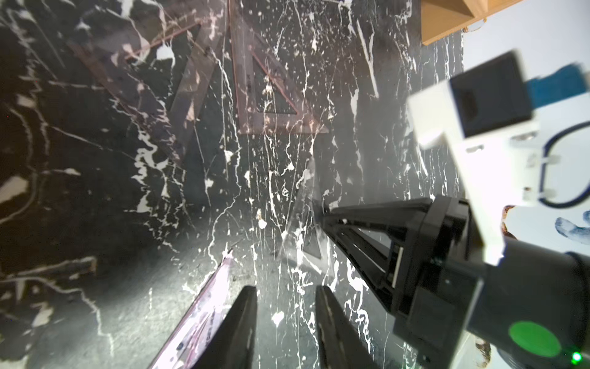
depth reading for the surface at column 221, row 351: 61 mm
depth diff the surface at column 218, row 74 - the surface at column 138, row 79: 26 mm
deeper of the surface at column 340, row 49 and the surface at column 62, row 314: the surface at column 340, row 49
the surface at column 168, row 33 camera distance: 119 mm
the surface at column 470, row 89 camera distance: 95 mm
